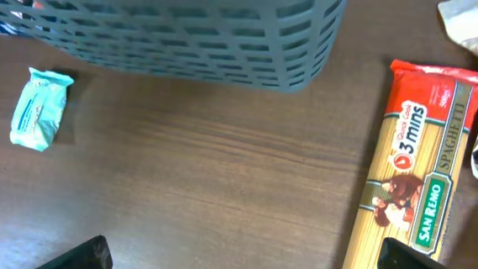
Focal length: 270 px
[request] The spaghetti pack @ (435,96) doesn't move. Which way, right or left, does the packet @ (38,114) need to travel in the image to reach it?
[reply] right
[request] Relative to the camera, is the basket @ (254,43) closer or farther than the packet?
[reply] closer
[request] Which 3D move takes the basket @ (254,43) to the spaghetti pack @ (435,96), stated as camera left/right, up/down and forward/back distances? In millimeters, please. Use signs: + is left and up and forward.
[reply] (-194, -25, 75)
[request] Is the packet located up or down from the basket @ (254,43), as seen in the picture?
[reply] down
